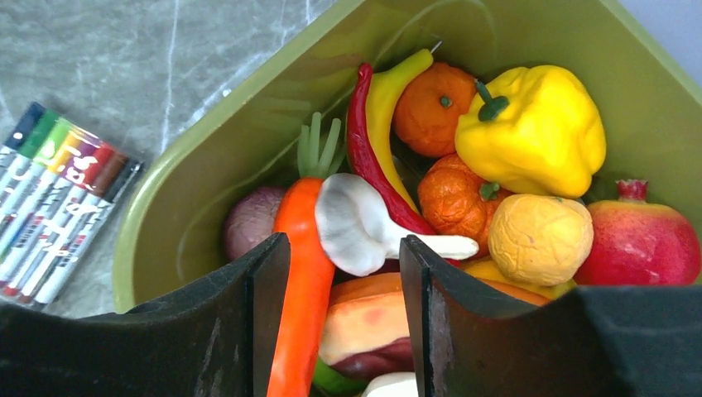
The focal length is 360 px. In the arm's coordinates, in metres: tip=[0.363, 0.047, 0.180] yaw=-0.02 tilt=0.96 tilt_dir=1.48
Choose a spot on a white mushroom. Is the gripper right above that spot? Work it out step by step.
White mushroom: pixel (356, 224)
Where the gripper would land: (339, 238)
Gap right in the image: about 0.010 m
Gap up in the image: about 0.007 m
Image right, in the arm's axes = (cos(yaw), sin(yaw)) = (cos(-0.02), sin(-0.02)) = (1.000, -0.020)
Image up, in the arm's axes = (-sin(yaw), cos(yaw)) = (0.020, 1.000)
Move = gap right * image right + gap up * image up = 0.010 * (1.000, -0.020) + 0.007 * (0.020, 1.000) = (0.010, 0.007) m
Target = tip + move = (0.363, 0.047) + (0.010, 0.007) = (0.373, 0.054) m
Length of the move = sqrt(0.010^2 + 0.007^2) = 0.012 m
Lined up (within 0.02 m)? 0.012 < 0.02, so yes
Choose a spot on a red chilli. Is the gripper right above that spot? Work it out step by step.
Red chilli: pixel (368, 157)
Where the gripper would land: (339, 238)
Gap right in the image: about 0.022 m
Gap up in the image: about 0.052 m
Image right, in the arm's axes = (cos(yaw), sin(yaw)) = (cos(-0.02), sin(-0.02)) = (1.000, -0.020)
Image up, in the arm's axes = (-sin(yaw), cos(yaw)) = (0.020, 1.000)
Move = gap right * image right + gap up * image up = 0.022 * (1.000, -0.020) + 0.052 * (0.020, 1.000) = (0.023, 0.052) m
Target = tip + move = (0.363, 0.047) + (0.023, 0.052) = (0.386, 0.099) m
Length of the move = sqrt(0.023^2 + 0.052^2) = 0.057 m
Lined up (within 0.02 m)? 0.057 >= 0.02, so no
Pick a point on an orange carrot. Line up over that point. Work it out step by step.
Orange carrot: pixel (302, 273)
Where the gripper would land: (339, 238)
Gap right in the image: about -0.019 m
Gap up in the image: about -0.018 m
Image right, in the arm's axes = (cos(yaw), sin(yaw)) = (cos(-0.02), sin(-0.02)) = (1.000, -0.020)
Image up, in the arm's axes = (-sin(yaw), cos(yaw)) = (0.020, 1.000)
Move = gap right * image right + gap up * image up = -0.019 * (1.000, -0.020) + (-0.018) * (0.020, 1.000) = (-0.019, -0.018) m
Target = tip + move = (0.363, 0.047) + (-0.019, -0.018) = (0.344, 0.029) m
Length of the move = sqrt((-0.019)^2 + (-0.018)^2) = 0.026 m
Lined up before moving (within 0.02 m)? 0.026 >= 0.02, so no
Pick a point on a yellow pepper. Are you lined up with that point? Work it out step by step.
Yellow pepper: pixel (530, 132)
Where the gripper would land: (339, 238)
Gap right in the image: about 0.108 m
Gap up in the image: about 0.059 m
Image right, in the arm's axes = (cos(yaw), sin(yaw)) = (cos(-0.02), sin(-0.02)) = (1.000, -0.020)
Image up, in the arm's axes = (-sin(yaw), cos(yaw)) = (0.020, 1.000)
Move = gap right * image right + gap up * image up = 0.108 * (1.000, -0.020) + 0.059 * (0.020, 1.000) = (0.109, 0.057) m
Target = tip + move = (0.363, 0.047) + (0.109, 0.057) = (0.472, 0.104) m
Length of the move = sqrt(0.109^2 + 0.057^2) = 0.123 m
Lined up (within 0.02 m)? 0.123 >= 0.02, so no
